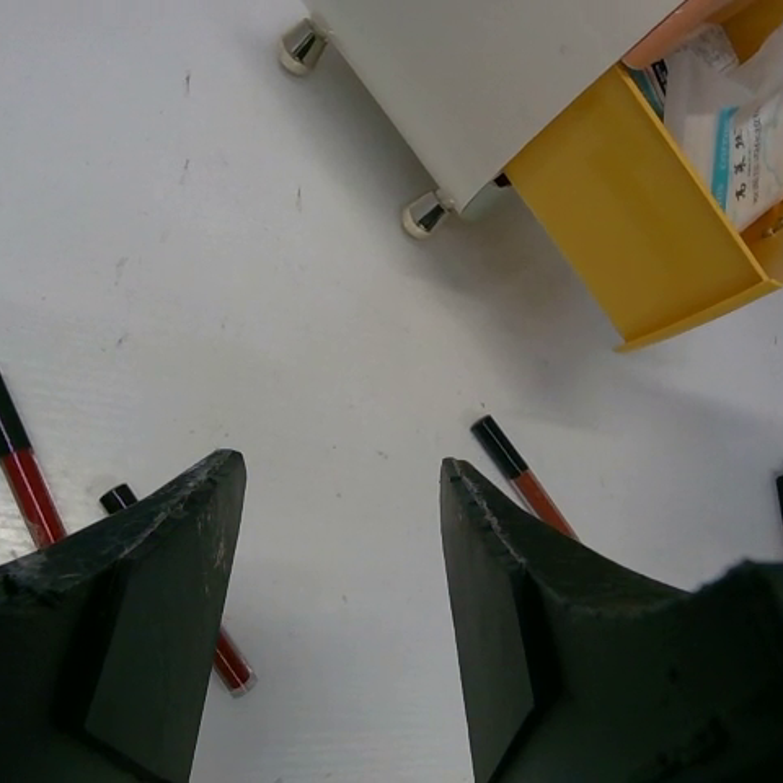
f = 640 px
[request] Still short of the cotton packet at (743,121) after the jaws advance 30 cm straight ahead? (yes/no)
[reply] No
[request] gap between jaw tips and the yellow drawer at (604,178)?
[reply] 19.1 cm
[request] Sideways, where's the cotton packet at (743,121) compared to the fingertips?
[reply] Right: 18.4 cm
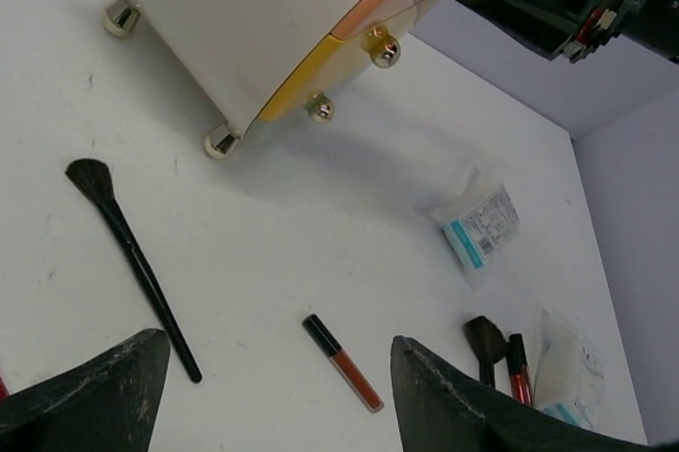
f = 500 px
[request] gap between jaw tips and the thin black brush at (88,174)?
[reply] 25.6 cm
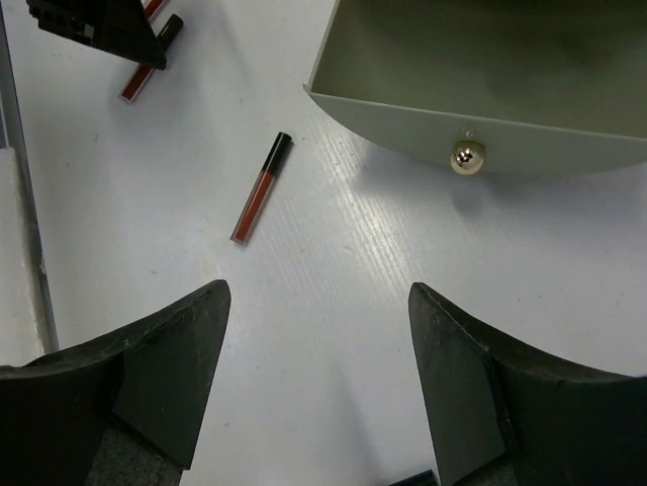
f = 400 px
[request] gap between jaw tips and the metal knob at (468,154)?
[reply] 15.5 cm
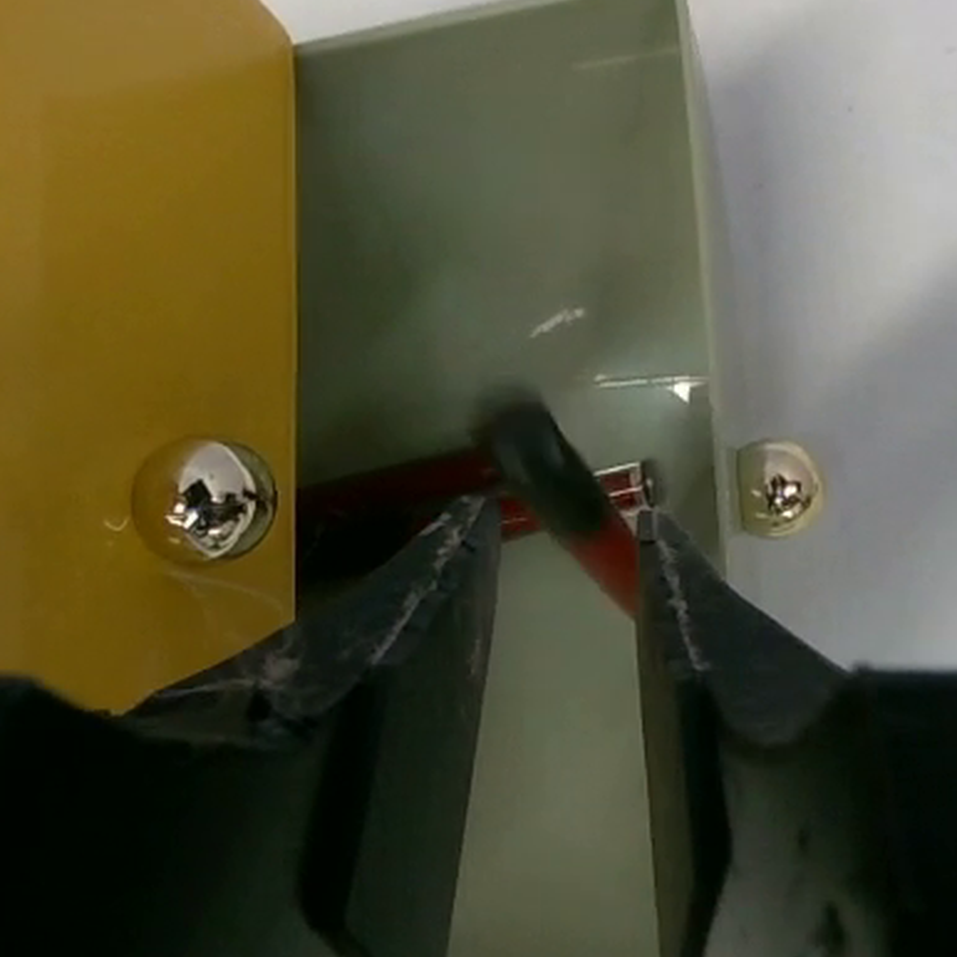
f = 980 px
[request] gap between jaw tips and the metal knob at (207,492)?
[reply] 6.0 cm
